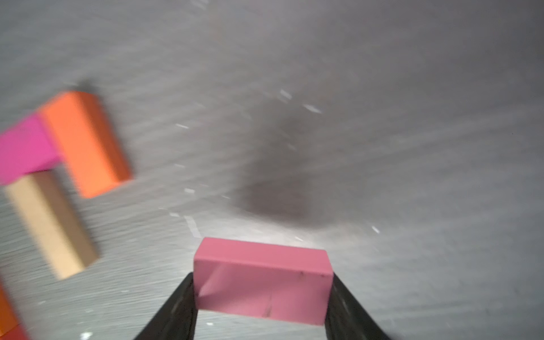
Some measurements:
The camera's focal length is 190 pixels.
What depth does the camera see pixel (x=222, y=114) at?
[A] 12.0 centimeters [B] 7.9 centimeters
A
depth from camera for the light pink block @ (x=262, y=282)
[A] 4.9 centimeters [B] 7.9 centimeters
B
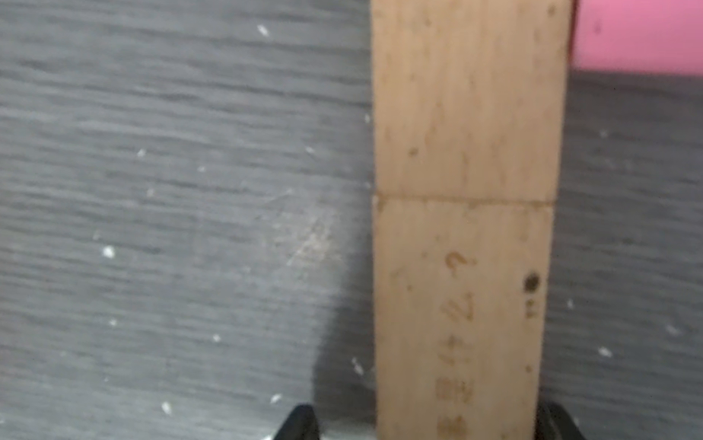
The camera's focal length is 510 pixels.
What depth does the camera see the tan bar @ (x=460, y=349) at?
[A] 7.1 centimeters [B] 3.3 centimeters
A
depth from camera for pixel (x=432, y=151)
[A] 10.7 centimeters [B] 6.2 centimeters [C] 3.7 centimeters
B
